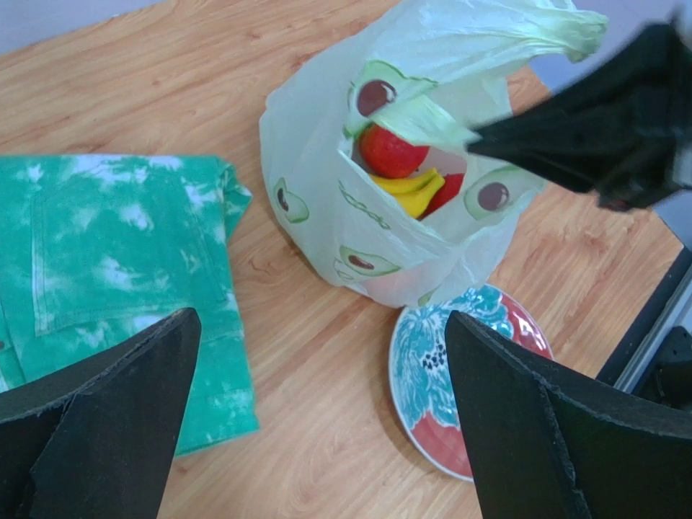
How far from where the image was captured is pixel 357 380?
48.8 centimetres

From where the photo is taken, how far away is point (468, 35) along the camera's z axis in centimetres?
23.6

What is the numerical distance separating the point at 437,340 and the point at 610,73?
358 mm

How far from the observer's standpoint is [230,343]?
42.8 centimetres

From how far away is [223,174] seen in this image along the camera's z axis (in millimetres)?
477

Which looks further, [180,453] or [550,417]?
[180,453]

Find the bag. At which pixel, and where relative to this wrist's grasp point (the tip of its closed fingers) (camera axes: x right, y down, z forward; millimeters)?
(333, 216), offset (-3, -54, 224)

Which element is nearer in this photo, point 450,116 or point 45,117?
point 450,116

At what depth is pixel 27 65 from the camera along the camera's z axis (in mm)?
472

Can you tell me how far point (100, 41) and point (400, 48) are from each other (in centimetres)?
42.6

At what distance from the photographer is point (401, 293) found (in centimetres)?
44.4

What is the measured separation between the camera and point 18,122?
44.8cm

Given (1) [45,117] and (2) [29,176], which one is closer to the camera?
(2) [29,176]

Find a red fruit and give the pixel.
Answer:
(391, 151)

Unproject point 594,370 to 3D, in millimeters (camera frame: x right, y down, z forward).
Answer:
(318, 142, 612)

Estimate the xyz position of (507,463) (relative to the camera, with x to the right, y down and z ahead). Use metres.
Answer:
(0.034, 0.044, 0.101)

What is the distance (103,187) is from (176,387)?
0.370 meters

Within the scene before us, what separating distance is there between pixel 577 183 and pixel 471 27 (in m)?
0.110

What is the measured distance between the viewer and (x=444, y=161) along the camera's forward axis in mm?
448
